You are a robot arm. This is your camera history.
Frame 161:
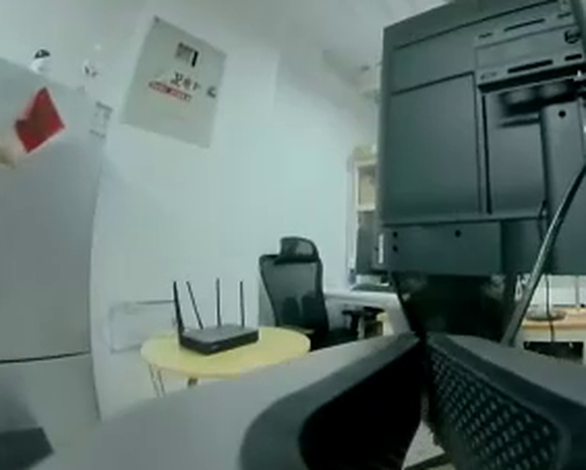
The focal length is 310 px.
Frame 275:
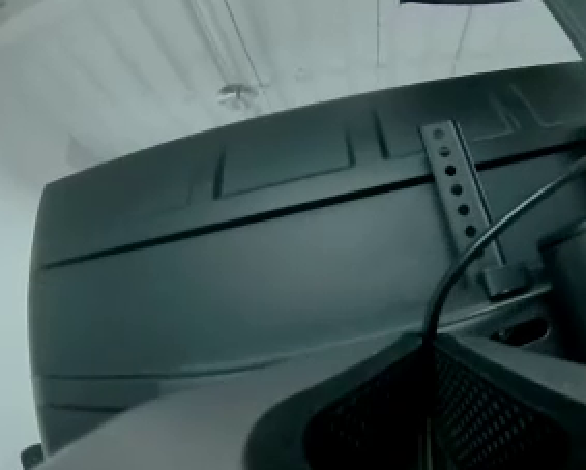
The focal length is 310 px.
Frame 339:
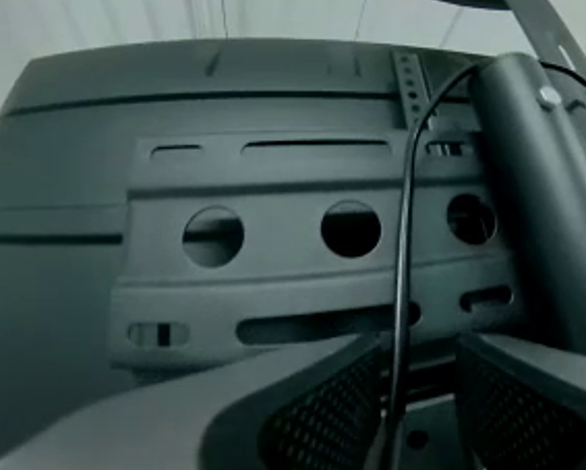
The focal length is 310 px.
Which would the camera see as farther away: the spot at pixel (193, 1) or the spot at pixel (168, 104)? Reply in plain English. The spot at pixel (193, 1) is further.
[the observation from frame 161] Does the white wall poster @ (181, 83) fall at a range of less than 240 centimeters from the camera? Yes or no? Yes
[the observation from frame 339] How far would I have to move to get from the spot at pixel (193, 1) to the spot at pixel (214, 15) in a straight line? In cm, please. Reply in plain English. My estimate is 13 centimeters.
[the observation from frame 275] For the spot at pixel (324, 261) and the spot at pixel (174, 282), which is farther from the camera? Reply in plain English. The spot at pixel (174, 282) is more distant.
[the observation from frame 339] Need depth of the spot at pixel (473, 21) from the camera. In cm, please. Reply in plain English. About 134 centimeters.
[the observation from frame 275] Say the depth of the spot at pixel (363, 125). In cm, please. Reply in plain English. Its depth is about 28 centimeters.
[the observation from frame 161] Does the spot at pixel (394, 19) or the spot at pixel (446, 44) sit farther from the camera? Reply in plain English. The spot at pixel (394, 19), it's more distant.
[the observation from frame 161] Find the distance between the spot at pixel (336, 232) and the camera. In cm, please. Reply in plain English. It's 267 centimeters away.
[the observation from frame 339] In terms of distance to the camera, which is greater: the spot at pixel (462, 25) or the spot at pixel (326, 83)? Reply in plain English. Looks like the spot at pixel (462, 25).
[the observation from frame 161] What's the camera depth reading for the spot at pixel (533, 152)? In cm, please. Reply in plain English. About 42 centimeters from the camera.
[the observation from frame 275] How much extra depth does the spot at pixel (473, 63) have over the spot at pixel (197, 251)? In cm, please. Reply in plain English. It's 141 centimeters farther away.
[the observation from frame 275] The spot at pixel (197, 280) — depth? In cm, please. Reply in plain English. Around 28 centimeters.
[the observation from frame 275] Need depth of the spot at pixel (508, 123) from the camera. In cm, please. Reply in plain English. 23 centimeters or so.
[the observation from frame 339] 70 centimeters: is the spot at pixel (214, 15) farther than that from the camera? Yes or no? Yes
